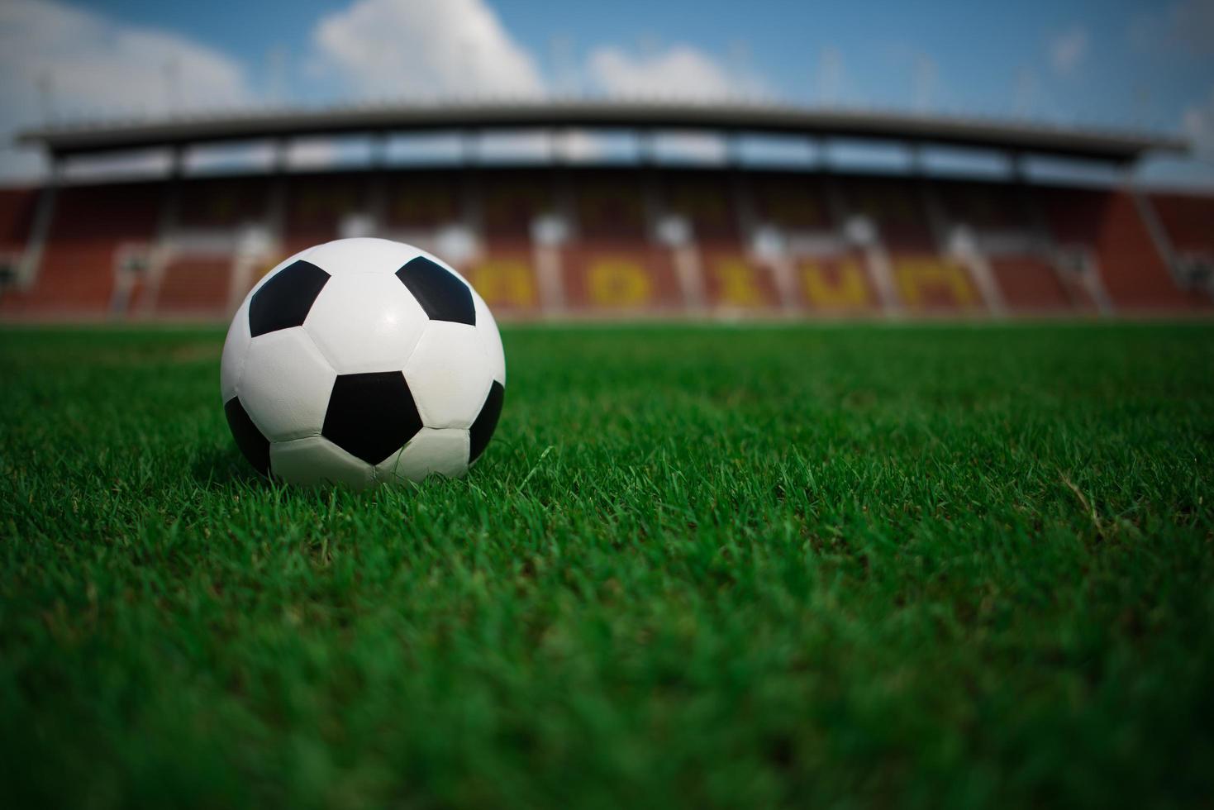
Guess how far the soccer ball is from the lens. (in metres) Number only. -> 0.539
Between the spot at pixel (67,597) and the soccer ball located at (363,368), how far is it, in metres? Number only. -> 0.260
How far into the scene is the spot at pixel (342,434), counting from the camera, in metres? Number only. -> 0.539
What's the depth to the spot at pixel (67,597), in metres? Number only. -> 0.500
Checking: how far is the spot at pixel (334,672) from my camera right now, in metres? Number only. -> 0.478
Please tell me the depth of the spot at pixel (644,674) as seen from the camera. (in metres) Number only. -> 0.476
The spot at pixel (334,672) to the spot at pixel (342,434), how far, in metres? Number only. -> 0.171
